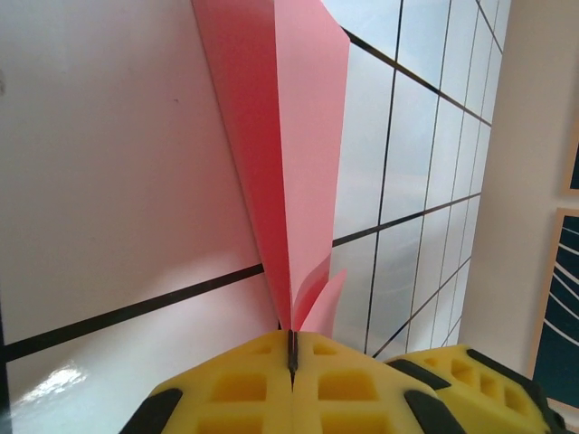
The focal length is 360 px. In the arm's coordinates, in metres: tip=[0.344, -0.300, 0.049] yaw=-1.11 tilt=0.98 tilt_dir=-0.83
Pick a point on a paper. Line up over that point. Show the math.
Paper: at (276, 53)
Where the gripper would land: (193, 308)
Offset right in the image ≈ 0.040 m
Offset up in the image ≈ 0.082 m
Image right, in the arm's axes = (cos(yaw), sin(yaw)) = (cos(-1.11), sin(-1.11)) = (0.445, -0.896)
Image up, in the arm's axes = (-sin(yaw), cos(yaw)) = (0.896, 0.445)
Move = offset right × image right + offset up × image up = 0.040 × (0.445, -0.896) + 0.082 × (0.896, 0.445) = (0.091, 0.001) m
Target = tip + move = (0.344, -0.300) + (0.091, 0.001) = (0.435, -0.299) m
Length of the move = √(0.091² + 0.001²) = 0.091 m
Lined up already (within 0.02 m)? 0.091 ≥ 0.02, so no
